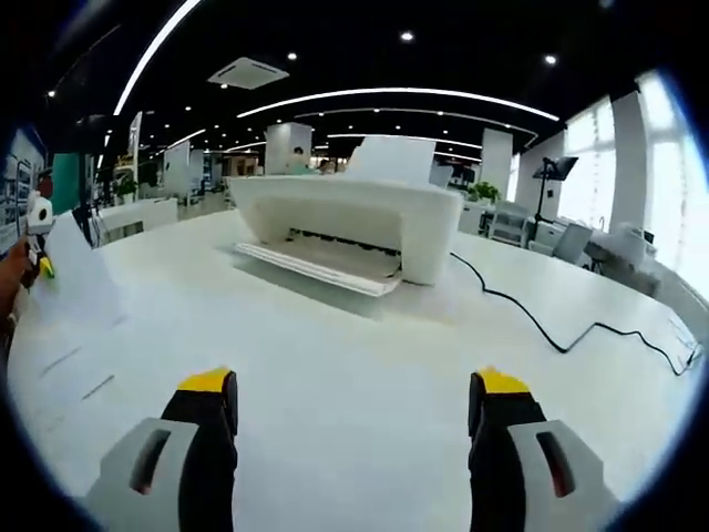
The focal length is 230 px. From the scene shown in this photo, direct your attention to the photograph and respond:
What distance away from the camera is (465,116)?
11.979 ft

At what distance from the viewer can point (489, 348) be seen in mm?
213

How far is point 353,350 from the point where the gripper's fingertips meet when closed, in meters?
0.084

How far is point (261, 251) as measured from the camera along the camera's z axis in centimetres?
35.1

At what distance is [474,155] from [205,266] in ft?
20.324

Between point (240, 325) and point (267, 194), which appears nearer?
point (240, 325)

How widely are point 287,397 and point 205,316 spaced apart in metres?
0.149

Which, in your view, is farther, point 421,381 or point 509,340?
point 509,340

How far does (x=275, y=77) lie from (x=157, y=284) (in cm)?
363.5

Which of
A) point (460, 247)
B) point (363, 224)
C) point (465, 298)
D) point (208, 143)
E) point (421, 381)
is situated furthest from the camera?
point (208, 143)

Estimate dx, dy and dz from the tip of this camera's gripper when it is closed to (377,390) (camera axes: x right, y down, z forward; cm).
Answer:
(0.7, 4.0, 3.8)

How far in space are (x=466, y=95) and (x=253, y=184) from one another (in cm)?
394.3

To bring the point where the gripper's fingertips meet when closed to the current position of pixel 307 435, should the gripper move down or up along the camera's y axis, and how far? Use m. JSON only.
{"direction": "down", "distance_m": 0.053}

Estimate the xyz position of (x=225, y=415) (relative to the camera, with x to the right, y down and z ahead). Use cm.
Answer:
(-5.0, 5.7, 6.8)

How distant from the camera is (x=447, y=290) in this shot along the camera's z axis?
34.0 centimetres

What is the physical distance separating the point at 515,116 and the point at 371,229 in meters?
5.275

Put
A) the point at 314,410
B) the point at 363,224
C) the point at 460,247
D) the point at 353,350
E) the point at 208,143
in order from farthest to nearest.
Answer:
the point at 208,143 → the point at 460,247 → the point at 363,224 → the point at 353,350 → the point at 314,410

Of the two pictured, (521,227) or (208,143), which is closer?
(521,227)

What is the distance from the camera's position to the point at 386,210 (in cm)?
28.2

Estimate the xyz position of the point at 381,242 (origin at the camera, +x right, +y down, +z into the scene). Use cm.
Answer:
(4.6, -4.5, 37.8)

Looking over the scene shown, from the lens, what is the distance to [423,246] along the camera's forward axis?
29.5cm

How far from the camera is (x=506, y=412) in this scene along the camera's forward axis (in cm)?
6.0

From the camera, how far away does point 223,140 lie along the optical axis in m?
4.446

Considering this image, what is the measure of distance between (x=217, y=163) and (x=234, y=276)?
589.2cm

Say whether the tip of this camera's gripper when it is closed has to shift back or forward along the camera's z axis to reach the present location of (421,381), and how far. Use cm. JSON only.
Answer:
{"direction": "forward", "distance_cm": 4.7}

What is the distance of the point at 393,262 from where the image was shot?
389mm

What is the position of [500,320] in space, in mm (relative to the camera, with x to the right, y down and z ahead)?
(196, 68, 262)
